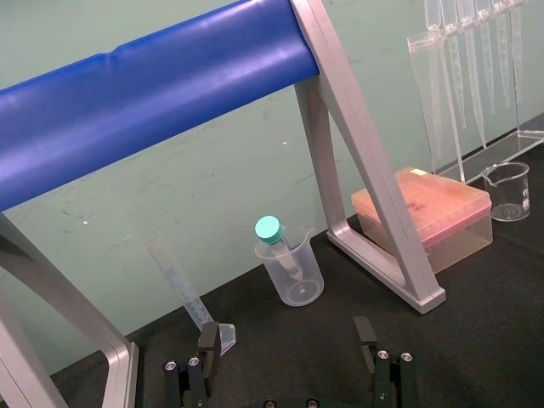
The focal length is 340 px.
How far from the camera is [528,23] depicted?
749 millimetres

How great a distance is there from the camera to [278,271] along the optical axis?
0.327 metres

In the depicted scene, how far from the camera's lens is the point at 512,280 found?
0.862 ft

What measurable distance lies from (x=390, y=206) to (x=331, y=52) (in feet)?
0.396

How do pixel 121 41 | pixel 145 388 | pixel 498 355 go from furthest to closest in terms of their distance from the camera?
pixel 121 41 → pixel 145 388 → pixel 498 355

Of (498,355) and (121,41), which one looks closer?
(498,355)

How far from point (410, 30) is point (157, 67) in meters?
0.618

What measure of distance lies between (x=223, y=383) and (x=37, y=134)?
0.252m

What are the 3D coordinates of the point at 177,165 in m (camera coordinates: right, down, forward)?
(-0.185, -0.074, 0.639)

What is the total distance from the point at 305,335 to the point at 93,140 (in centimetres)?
24.2

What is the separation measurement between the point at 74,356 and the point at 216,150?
553 millimetres

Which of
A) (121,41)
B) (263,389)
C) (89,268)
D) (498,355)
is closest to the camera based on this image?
(498,355)

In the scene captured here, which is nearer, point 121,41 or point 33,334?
point 121,41

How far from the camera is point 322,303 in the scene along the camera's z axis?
1.106ft

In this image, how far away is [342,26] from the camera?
63.2 cm

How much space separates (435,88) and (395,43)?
45.7 centimetres

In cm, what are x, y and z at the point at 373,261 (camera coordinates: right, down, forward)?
(10.0, 5.8, 34.0)

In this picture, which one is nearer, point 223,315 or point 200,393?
point 200,393

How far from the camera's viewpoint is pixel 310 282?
342 millimetres

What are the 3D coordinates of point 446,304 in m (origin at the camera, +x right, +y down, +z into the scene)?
(0.139, 0.082, 0.271)

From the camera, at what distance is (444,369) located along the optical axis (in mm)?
228

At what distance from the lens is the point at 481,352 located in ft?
0.746

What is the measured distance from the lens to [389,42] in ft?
2.191
